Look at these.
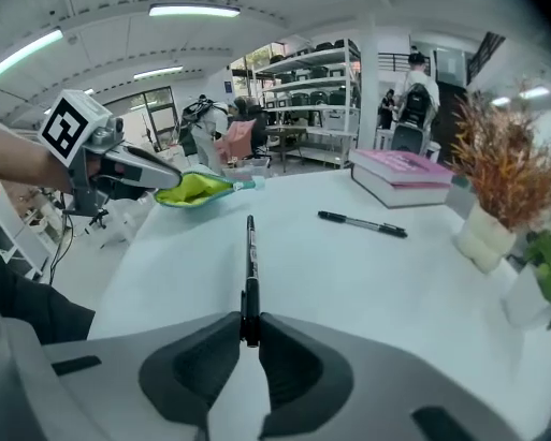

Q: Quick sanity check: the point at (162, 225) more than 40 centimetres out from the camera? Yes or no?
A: No
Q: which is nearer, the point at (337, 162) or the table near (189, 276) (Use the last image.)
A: The table near (189, 276)
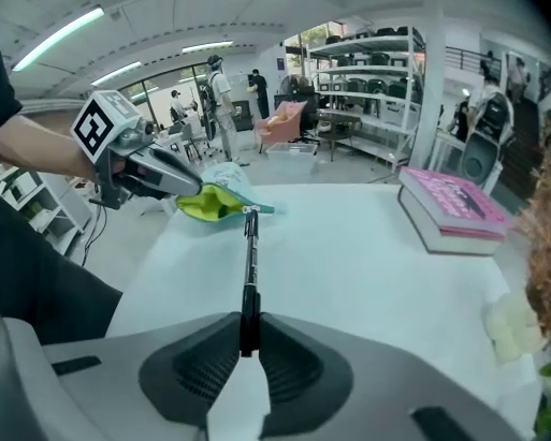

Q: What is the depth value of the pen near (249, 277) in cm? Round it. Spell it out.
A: Twelve centimetres
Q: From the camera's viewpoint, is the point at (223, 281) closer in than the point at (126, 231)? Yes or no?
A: Yes
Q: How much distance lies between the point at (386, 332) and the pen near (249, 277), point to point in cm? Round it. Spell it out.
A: Seventeen centimetres
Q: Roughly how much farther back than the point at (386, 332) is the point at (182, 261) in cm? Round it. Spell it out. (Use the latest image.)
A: Eight centimetres
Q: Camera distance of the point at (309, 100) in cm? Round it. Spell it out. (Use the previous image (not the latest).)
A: Two hundred forty-eight centimetres
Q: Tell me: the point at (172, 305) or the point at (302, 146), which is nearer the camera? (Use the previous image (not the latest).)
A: The point at (172, 305)
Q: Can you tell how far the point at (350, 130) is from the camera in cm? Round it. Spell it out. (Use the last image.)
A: Two hundred seventy-one centimetres
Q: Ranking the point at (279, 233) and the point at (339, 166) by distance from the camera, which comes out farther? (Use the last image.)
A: The point at (339, 166)
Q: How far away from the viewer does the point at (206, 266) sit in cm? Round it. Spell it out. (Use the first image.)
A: Nineteen centimetres
